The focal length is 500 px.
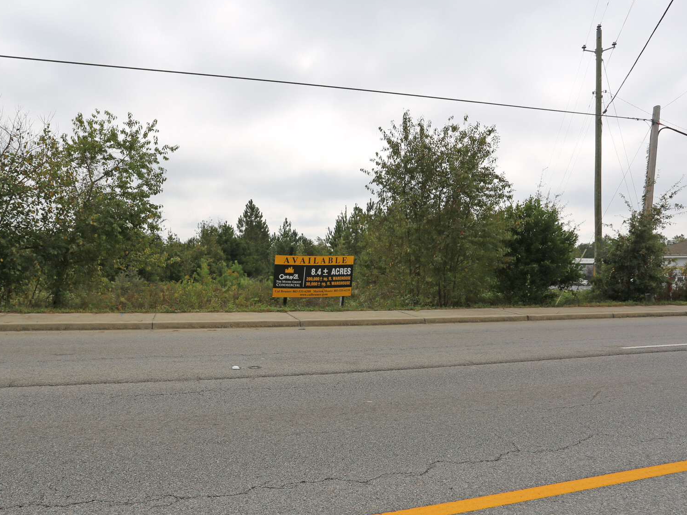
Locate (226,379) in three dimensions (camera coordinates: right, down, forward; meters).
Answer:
(-1.51, 1.57, 6.43)

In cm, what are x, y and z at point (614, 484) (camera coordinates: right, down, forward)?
(193, 162, 371)

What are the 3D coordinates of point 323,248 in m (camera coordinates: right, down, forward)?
(-2.20, -0.95, 53.17)

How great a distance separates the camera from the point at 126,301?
44.2 ft

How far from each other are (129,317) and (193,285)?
20.3 feet

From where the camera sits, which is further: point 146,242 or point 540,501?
point 146,242

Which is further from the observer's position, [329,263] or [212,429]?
[329,263]

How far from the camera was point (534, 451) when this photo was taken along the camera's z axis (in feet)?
14.1

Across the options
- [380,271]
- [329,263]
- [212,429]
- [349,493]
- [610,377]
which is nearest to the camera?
[349,493]

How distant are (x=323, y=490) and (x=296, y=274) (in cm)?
1182

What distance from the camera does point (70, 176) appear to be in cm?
1370

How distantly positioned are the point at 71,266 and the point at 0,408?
9491 millimetres

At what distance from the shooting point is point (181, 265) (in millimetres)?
44211

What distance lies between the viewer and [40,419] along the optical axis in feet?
15.3

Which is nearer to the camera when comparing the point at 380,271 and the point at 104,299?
the point at 104,299

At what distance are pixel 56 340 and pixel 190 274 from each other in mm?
37693

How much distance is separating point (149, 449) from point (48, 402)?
195cm

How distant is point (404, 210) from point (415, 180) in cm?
120

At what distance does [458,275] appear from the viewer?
680 inches

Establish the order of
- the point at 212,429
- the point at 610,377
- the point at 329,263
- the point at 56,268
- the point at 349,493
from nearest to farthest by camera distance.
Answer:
the point at 349,493 → the point at 212,429 → the point at 610,377 → the point at 56,268 → the point at 329,263

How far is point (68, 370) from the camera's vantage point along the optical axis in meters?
6.61

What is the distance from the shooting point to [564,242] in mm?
18818

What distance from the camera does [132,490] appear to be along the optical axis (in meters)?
3.32
